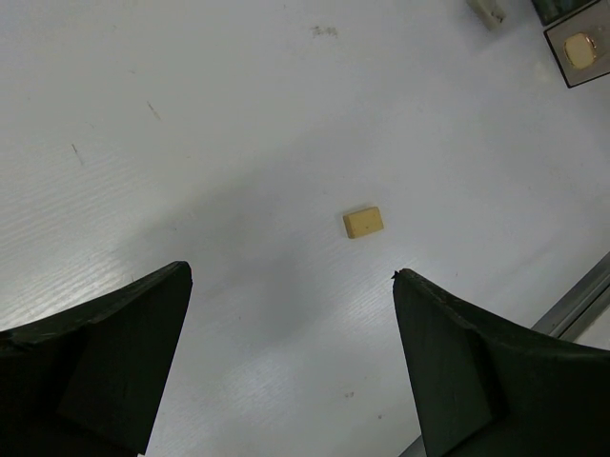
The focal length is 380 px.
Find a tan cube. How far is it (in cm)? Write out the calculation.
Pixel: (363, 223)
Edges: (346, 228), (381, 217)
Span in pixels = sqrt((381 - 346)**2 + (228 - 217)**2) = 37 px
Actual span ~ 3.5 cm
Distance from the camera = focal length * actual span / span in pixels = 380 * 3.5 / 37 = 35.9 cm
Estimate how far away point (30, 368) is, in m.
0.06
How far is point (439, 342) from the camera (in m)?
0.10
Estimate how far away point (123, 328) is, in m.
0.10
